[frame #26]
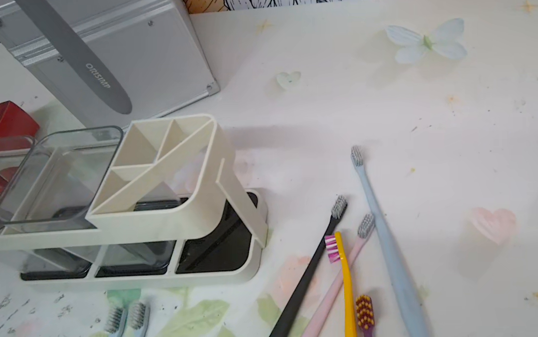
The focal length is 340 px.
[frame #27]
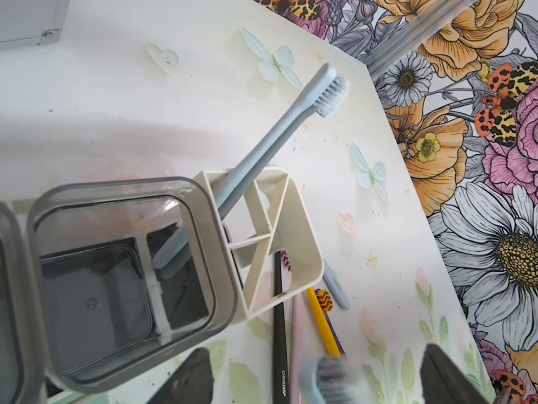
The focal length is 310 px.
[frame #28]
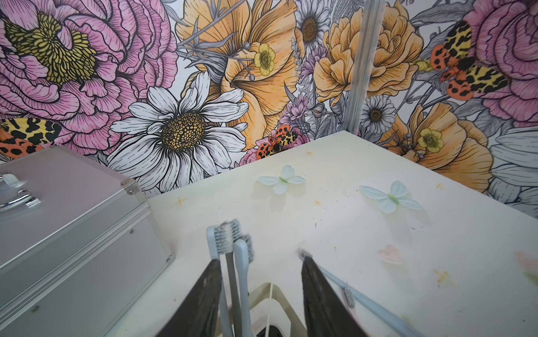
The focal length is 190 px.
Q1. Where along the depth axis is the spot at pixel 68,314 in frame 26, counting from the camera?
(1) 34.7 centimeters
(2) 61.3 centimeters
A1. (1)

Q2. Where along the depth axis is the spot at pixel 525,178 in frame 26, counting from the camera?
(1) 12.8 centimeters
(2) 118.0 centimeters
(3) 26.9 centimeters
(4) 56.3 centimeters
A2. (3)

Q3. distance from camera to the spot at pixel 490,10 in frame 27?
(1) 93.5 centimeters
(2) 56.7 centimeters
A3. (2)

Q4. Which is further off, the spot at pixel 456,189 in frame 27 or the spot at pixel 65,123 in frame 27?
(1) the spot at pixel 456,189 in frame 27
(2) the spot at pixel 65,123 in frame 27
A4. (1)

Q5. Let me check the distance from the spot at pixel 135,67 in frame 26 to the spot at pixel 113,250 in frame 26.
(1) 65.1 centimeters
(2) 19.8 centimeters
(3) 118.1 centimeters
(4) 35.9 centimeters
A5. (2)

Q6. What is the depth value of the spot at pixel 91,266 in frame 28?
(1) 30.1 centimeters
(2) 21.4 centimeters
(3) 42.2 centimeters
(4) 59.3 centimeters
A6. (2)

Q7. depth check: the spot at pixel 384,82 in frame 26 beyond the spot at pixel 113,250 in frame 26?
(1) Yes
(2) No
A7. (1)

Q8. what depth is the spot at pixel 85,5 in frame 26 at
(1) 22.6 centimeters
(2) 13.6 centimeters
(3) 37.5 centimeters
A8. (3)

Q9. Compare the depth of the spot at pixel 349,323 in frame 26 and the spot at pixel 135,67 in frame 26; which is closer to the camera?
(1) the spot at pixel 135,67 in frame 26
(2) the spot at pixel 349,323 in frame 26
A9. (2)

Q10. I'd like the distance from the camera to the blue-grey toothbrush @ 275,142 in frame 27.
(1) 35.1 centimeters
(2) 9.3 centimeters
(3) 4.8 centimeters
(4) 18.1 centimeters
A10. (4)

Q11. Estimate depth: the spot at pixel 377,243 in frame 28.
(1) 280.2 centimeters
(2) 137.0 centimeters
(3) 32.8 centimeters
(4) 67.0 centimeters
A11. (3)

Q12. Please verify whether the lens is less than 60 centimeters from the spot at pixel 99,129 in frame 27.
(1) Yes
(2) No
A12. (1)

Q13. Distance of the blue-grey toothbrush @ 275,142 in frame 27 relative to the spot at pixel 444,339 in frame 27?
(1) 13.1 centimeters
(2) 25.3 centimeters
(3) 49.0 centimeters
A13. (3)

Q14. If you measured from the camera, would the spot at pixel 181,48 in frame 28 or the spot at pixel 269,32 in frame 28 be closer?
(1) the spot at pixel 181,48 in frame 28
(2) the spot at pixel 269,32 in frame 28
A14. (1)

